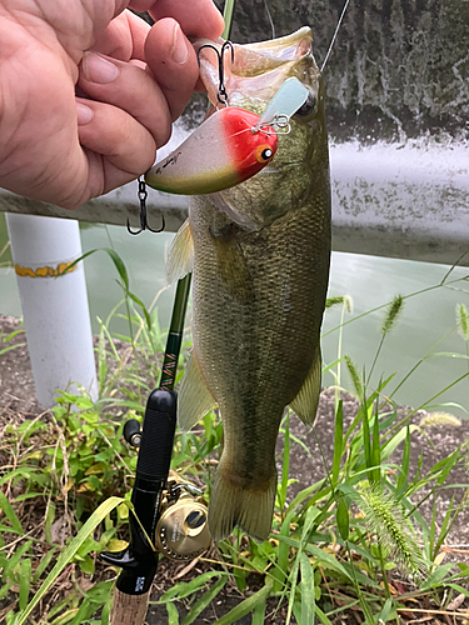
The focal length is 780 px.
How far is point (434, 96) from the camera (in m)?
0.474
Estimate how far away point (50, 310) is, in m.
0.717
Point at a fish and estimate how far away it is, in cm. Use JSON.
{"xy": [258, 285], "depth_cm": 41.8}
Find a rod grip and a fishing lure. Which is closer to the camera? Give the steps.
Rod grip: pixel (158, 435), depth ≈ 49.2 cm
Fishing lure: pixel (228, 146), depth ≈ 34.4 cm
Depths: 34.4 < 49.2
Answer: fishing lure
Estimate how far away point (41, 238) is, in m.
0.689
